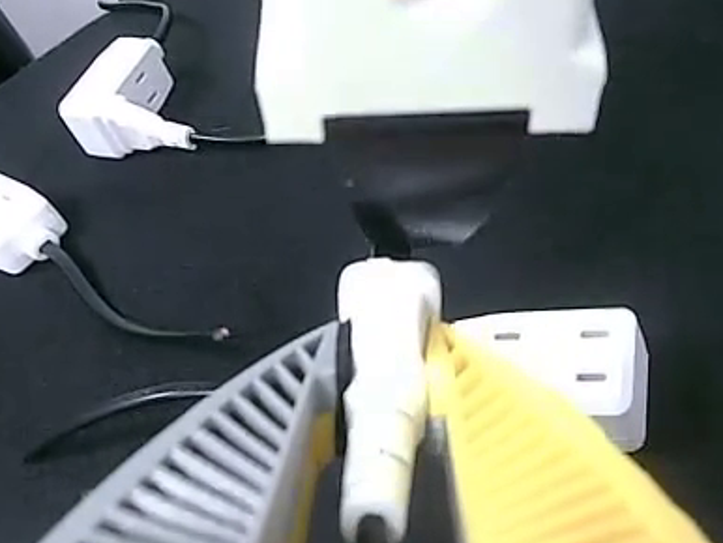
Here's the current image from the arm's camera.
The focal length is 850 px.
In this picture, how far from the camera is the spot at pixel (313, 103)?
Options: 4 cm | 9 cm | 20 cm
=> 9 cm
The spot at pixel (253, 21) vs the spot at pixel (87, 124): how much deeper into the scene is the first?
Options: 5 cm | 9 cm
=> 5 cm
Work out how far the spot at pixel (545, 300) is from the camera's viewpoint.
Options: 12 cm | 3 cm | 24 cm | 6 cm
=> 24 cm
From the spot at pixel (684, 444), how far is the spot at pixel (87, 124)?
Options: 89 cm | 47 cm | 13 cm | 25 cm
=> 25 cm
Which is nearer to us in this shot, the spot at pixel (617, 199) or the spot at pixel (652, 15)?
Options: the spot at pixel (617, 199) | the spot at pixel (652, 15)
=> the spot at pixel (617, 199)
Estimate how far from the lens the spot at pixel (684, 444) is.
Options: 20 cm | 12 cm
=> 20 cm
